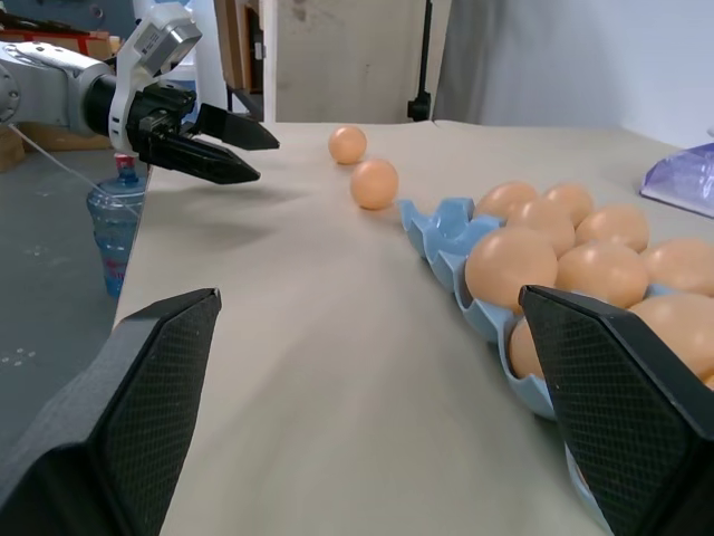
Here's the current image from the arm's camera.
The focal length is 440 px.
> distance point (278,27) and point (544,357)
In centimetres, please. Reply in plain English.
Around 110 cm.
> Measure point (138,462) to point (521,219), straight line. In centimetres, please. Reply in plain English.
25 cm or so.
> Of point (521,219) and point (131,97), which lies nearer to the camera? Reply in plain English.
The closer one is point (521,219).
